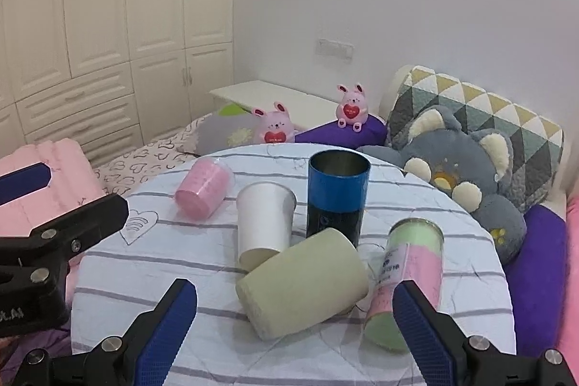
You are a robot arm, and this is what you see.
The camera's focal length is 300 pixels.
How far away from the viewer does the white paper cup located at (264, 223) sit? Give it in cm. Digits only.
30.1
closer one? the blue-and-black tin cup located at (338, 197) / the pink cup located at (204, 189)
blue-and-black tin cup
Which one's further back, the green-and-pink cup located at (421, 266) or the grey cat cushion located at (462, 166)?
grey cat cushion
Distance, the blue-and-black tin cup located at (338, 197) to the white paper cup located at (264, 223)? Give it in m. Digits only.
0.080
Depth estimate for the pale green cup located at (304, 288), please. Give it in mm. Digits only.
234
